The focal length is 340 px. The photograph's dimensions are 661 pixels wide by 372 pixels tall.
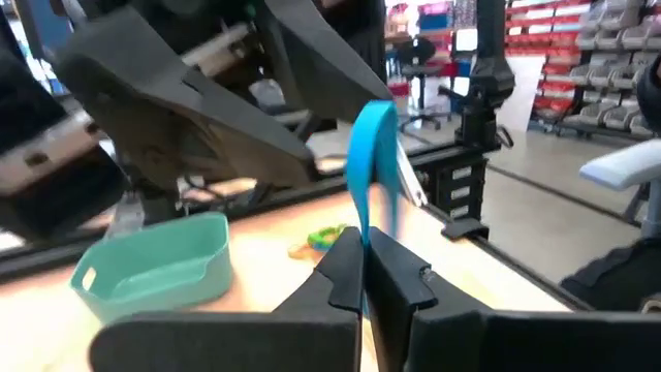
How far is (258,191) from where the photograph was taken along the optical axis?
0.525 meters

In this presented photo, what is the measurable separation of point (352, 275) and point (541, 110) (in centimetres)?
377.4

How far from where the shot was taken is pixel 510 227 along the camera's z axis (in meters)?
1.759

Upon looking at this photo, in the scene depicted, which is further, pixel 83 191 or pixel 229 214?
pixel 229 214

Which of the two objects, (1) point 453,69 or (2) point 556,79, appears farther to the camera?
(1) point 453,69

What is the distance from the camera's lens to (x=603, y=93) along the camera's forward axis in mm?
2728

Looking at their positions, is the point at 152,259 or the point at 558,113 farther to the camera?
the point at 558,113

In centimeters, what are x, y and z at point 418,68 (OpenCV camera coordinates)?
(92.7, -130.6, 361.9)

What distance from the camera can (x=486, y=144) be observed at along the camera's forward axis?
659 mm

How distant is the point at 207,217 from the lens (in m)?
0.410

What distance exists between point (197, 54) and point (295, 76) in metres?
0.041

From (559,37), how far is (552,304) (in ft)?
11.416

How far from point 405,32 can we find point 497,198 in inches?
101.89

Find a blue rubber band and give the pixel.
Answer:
(369, 155)

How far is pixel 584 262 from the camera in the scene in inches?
57.12

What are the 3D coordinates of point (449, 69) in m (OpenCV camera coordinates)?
(1.294, -1.327, 3.702)

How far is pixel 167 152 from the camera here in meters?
0.125

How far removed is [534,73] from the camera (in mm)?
3105
